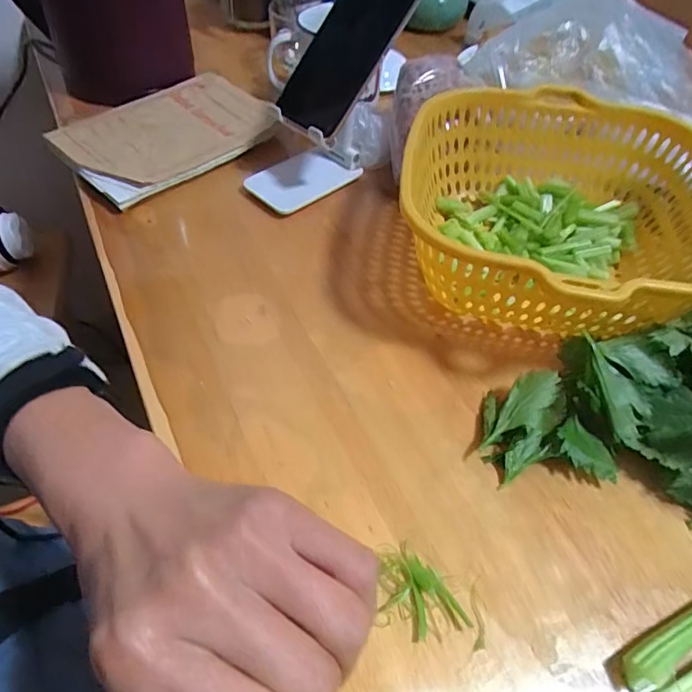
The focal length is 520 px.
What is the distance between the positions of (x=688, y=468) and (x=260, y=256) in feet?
1.118

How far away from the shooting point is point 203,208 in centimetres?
50.4

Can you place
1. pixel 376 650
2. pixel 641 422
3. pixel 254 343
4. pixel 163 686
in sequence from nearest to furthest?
pixel 163 686
pixel 376 650
pixel 641 422
pixel 254 343

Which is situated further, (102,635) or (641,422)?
(641,422)

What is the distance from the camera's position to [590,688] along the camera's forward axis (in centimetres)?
26.3

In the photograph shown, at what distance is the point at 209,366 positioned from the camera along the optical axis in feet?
1.227

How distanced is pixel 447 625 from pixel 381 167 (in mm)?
420

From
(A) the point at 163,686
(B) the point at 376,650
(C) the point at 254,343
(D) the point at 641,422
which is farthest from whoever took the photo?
(C) the point at 254,343

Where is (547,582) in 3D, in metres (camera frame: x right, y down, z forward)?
(0.111, 0.132, 0.296)

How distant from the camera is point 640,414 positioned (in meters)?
0.337

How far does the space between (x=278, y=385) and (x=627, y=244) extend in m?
0.322

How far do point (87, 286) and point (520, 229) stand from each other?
2.982 feet

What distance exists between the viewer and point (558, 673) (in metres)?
0.267

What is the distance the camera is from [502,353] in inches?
15.90

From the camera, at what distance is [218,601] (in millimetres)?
143

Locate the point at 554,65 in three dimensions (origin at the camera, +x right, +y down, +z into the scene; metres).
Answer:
(0.225, -0.306, 0.602)

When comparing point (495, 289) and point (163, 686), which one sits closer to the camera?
point (163, 686)

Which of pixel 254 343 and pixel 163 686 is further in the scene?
pixel 254 343

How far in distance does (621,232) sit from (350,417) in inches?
11.55

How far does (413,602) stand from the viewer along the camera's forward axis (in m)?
0.276

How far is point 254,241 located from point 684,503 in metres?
0.370

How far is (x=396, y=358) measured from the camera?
389mm

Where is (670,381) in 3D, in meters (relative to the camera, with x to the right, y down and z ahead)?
(0.203, 0.023, 0.345)
